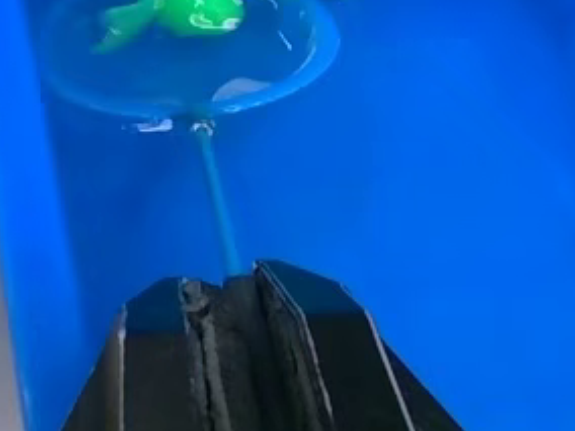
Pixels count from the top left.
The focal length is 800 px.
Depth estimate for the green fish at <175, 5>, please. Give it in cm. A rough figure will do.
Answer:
21 centimetres.
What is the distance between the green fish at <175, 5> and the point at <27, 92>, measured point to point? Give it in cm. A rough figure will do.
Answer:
9 centimetres.
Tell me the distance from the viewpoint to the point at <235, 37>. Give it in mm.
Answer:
214 millimetres.
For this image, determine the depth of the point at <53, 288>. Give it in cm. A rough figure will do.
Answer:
11 centimetres.
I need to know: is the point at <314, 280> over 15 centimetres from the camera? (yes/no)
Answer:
No.
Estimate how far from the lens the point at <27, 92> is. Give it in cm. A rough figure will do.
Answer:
13 centimetres.
